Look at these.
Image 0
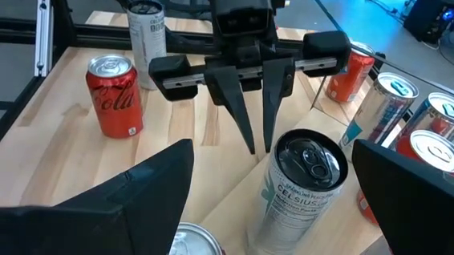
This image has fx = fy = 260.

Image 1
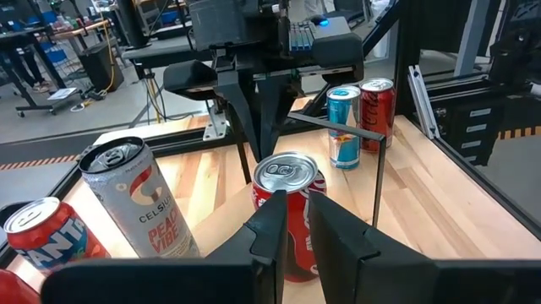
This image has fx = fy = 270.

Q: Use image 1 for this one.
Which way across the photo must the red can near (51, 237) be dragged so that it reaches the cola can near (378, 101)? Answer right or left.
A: Right.
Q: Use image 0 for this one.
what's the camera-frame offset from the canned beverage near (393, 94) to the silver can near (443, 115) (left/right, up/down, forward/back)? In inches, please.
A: Right: 2.0 inches, down: 1.0 inches, back: 0.6 inches.
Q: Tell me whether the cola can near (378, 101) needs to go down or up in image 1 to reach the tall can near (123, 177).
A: Down.
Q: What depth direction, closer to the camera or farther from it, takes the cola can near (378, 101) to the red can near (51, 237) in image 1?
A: Closer.
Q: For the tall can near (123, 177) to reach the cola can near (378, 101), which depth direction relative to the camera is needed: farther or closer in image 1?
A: Farther.
